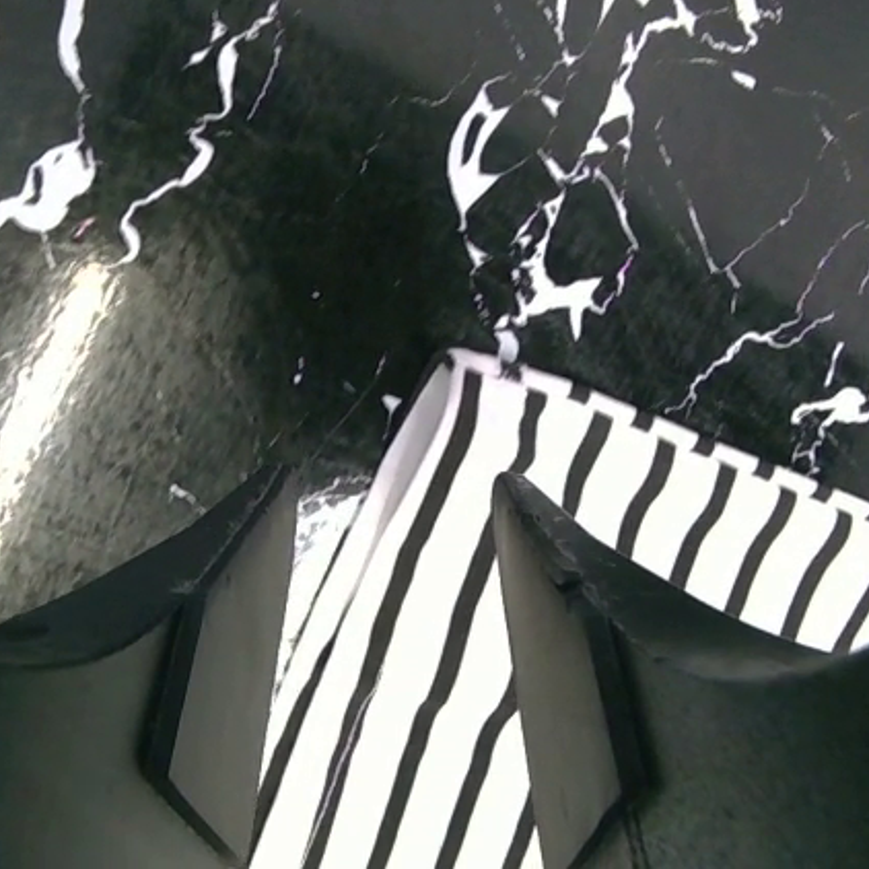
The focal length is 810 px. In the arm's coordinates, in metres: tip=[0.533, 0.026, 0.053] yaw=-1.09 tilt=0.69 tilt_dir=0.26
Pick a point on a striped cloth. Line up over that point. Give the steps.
Striped cloth: pixel (394, 754)
Spot straight below the gripper: (366, 432)
Offset right in the picture ≈ 0.007 m
Offset up in the picture ≈ -0.087 m
Picture right, in the arm's axes = (cos(yaw), sin(yaw)) = (cos(-1.09), sin(-1.09)) = (0.462, -0.887)
Picture up, in the arm's axes = (-sin(yaw), cos(yaw)) = (0.887, 0.462)
Move = offset right × picture right + offset up × picture up = 0.007 × (0.462, -0.887) + (-0.087) × (0.887, 0.462) = (-0.074, -0.046) m
Target = tip + move = (0.533, 0.026) + (-0.074, -0.046) = (0.459, -0.020) m
Distance to move = √((-0.074)² + (-0.046)²) = 0.087 m
Already lined up (within 0.02 m)? 0.087 ≥ 0.02, so no
